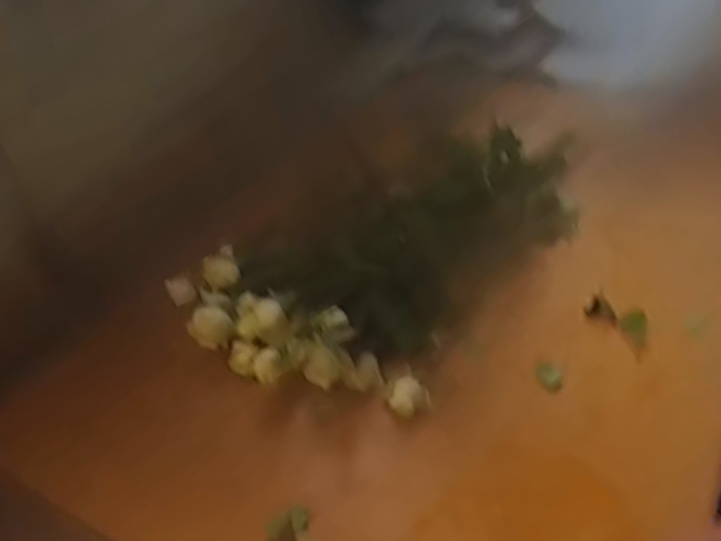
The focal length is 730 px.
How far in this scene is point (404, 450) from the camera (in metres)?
0.80

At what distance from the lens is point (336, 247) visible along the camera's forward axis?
91.0cm

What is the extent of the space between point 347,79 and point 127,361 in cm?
91.2

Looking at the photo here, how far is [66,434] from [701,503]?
2.193 ft

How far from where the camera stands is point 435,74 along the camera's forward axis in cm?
152.3

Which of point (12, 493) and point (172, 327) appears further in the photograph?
point (172, 327)

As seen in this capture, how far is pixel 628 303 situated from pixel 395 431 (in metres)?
0.52

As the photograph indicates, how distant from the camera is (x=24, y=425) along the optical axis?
833 millimetres

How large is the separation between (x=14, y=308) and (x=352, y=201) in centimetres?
47.0

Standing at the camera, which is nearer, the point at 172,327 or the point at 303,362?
the point at 303,362

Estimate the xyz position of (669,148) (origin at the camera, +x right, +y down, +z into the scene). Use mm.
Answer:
(406, -160, 952)

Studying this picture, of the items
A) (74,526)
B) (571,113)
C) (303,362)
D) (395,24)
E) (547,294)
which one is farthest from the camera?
(395,24)

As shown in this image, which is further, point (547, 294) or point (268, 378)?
point (547, 294)

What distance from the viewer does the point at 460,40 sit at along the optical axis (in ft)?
4.74

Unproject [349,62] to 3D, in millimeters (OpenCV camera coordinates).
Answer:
(-26, -468, 1648)

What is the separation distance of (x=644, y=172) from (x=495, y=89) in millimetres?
487

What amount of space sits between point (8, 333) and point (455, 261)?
0.59 metres

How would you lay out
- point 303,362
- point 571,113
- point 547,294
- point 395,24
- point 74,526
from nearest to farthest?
point 74,526, point 303,362, point 547,294, point 571,113, point 395,24

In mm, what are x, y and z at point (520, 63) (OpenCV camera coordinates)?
(293, -381, 1340)

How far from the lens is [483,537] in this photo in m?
0.72

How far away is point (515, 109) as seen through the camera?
1.39m

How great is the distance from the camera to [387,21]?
156.9cm

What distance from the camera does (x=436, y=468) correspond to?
784mm
